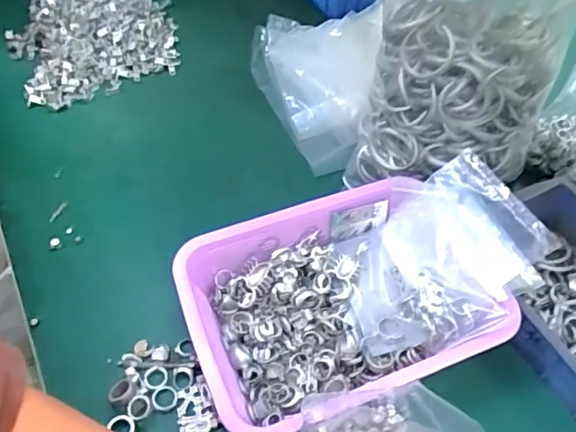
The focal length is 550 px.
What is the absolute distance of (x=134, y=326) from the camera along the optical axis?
59.2 centimetres

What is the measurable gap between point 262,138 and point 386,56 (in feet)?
0.657

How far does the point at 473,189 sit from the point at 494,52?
0.146m

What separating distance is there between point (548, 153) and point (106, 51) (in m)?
0.665

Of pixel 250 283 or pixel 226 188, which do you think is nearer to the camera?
pixel 250 283

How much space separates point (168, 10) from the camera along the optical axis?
0.971m

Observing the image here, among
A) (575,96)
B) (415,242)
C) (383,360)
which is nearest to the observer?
(383,360)

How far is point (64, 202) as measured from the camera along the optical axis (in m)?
0.694

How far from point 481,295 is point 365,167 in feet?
0.816

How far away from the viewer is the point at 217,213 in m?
0.687

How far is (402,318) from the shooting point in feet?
1.855

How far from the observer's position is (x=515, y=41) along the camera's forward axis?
553 millimetres

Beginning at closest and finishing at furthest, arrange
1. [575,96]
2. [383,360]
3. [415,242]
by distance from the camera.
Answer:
[383,360] → [415,242] → [575,96]

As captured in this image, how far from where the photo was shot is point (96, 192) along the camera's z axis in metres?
0.700

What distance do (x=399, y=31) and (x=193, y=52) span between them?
1.430 ft

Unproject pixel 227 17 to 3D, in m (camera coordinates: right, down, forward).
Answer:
(-0.113, -0.369, 1.019)

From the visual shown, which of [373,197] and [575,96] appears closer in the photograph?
[373,197]

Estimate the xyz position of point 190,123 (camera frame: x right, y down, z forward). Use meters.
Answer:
(-0.138, -0.132, 0.785)

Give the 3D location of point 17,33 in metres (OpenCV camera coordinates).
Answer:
(-0.426, -0.289, 0.882)

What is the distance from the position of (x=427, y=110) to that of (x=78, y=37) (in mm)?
559

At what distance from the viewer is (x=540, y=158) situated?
0.722 m

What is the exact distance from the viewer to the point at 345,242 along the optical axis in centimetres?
64.1

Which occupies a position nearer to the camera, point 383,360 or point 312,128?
point 383,360
